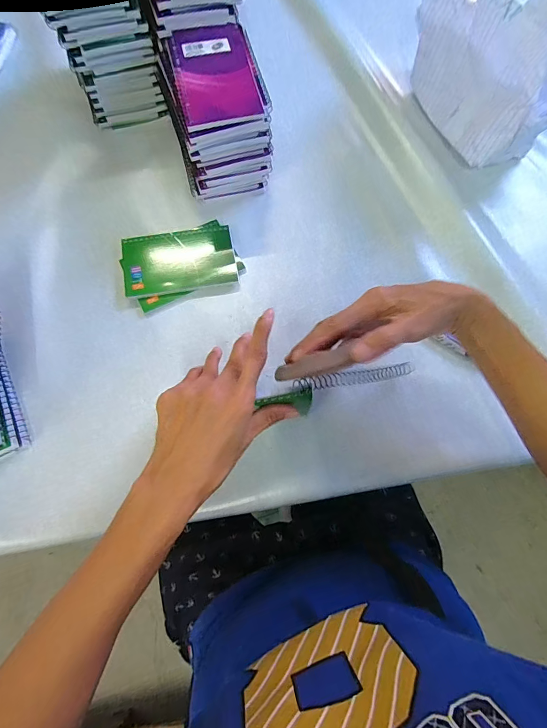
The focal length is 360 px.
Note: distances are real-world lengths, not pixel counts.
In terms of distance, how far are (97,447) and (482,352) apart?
14.92 inches

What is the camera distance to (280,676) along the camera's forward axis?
26.6cm

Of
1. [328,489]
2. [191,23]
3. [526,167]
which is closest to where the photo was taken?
[328,489]

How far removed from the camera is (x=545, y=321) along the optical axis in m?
0.42

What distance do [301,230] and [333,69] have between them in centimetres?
28.3

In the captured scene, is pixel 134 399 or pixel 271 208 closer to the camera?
pixel 134 399

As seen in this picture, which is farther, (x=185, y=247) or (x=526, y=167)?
(x=526, y=167)

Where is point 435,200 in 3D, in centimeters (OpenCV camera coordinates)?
(21.2, -21.5, 47.2)

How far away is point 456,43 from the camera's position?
1.459 ft

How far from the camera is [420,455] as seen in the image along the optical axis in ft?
1.24

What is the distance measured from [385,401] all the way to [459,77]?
42.7cm

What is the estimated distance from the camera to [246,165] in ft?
1.46

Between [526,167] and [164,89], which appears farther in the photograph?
[526,167]

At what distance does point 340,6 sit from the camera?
617mm

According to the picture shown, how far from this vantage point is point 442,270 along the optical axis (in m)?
0.45

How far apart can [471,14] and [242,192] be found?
32.6 centimetres

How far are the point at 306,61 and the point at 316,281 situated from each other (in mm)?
370

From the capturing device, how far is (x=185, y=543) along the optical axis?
50.4 cm

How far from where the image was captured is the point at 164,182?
484 mm

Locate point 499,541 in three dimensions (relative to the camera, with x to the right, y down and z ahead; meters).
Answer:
(0.760, 0.599, 1.199)

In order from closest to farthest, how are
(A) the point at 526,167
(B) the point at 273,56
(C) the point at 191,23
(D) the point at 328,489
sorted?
(D) the point at 328,489, (C) the point at 191,23, (A) the point at 526,167, (B) the point at 273,56

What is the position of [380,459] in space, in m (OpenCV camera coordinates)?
(0.112, 0.100, 0.375)

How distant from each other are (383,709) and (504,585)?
4.167 feet
